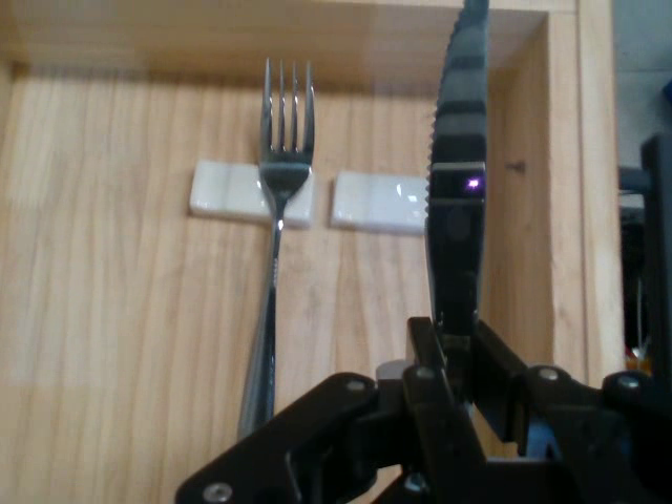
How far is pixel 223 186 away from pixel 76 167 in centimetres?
9.8

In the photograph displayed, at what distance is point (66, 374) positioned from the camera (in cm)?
37.6

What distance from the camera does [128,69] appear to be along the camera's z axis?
415mm

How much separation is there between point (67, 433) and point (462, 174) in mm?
305

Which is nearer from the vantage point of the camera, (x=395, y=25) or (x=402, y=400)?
(x=402, y=400)

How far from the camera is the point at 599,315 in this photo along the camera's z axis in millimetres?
297

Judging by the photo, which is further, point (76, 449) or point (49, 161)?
point (49, 161)

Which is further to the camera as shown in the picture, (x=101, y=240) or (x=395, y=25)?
(x=101, y=240)

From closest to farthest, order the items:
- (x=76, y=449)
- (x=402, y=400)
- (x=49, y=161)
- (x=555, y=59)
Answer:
(x=402, y=400), (x=555, y=59), (x=76, y=449), (x=49, y=161)

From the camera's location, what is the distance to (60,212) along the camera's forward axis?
1.299ft

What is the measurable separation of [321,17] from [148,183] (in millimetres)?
148

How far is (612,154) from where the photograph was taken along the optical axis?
316 mm

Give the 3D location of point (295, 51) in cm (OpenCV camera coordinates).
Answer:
(-2.5, -11.9, 38.2)

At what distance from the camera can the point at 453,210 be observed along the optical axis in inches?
6.52

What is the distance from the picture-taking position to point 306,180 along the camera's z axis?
37.9 centimetres

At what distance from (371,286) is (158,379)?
0.452 ft

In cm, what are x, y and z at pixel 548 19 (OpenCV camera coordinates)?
(11.0, -12.1, 33.4)

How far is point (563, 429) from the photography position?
111mm

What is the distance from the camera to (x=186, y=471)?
1.199 feet

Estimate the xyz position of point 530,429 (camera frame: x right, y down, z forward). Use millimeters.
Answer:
(39, 36, 129)

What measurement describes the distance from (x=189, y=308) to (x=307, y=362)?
0.078m

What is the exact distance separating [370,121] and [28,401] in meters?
0.266

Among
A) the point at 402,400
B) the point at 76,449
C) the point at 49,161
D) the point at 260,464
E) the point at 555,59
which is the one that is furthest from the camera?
the point at 49,161
